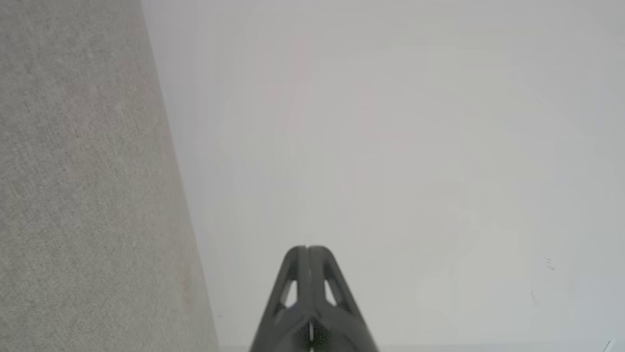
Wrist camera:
Query: In terms of distance to the camera, which is greater: the point at <147, 143> or the point at <23, 33>?
A. the point at <147, 143>
B. the point at <23, 33>
Result: A
Query: Camera-to-point at <122, 117> range?
A. 445 mm
B. 765 mm
C. 151 mm
D. 259 mm
Result: D
Query: What's the range from the camera to the point at <84, 80>?
A. 126 mm
B. 221 mm
Result: B
Query: depth from camera for the point at <66, 177>
A. 391 mm
B. 198 mm
Result: B
Query: What is the distance between the camera and the point at <98, 290>?
A. 457 mm
B. 216 mm
Result: B
Query: distance from camera to the point at <144, 165>?
A. 286 mm
B. 160 mm
C. 915 mm
D. 511 mm
Result: A
Query: How far is the point at <122, 117> away from the point at <66, 177>?
A. 74 mm
B. 41 mm
C. 238 mm
D. 132 mm
Result: A
